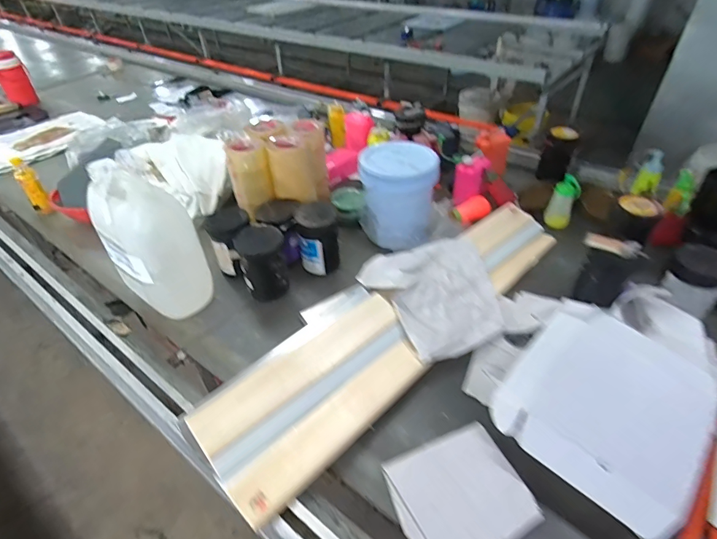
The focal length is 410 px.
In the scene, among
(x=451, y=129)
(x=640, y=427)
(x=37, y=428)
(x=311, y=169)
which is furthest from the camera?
(x=37, y=428)

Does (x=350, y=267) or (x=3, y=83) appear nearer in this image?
(x=350, y=267)

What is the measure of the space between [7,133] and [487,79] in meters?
2.504

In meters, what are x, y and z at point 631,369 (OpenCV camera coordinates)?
(0.480, 0.176, 0.728)

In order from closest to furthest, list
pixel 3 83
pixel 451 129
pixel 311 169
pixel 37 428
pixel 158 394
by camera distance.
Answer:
pixel 158 394 < pixel 311 169 < pixel 451 129 < pixel 37 428 < pixel 3 83

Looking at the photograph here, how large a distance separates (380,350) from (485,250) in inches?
21.02

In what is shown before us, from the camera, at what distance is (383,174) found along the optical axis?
98.5 centimetres

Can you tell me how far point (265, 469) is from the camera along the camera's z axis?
0.663m

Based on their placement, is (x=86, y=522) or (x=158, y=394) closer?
(x=158, y=394)

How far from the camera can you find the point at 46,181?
4.274 ft

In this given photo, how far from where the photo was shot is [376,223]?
3.584ft

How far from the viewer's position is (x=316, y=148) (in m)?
1.114

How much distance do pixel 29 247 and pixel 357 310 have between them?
3.142 ft

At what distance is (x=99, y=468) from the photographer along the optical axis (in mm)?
1439

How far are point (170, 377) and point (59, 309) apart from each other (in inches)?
14.94

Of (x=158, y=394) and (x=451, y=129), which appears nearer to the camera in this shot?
(x=158, y=394)

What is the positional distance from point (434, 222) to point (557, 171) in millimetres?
470

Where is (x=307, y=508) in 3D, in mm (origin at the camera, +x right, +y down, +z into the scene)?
(-80, 374, 648)

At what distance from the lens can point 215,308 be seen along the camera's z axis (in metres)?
1.020

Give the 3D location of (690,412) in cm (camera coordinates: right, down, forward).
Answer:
(55.2, 23.7, 69.0)

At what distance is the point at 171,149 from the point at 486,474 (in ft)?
3.897

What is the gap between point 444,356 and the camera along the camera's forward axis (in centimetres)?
82.2

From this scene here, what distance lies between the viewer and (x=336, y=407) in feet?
2.504
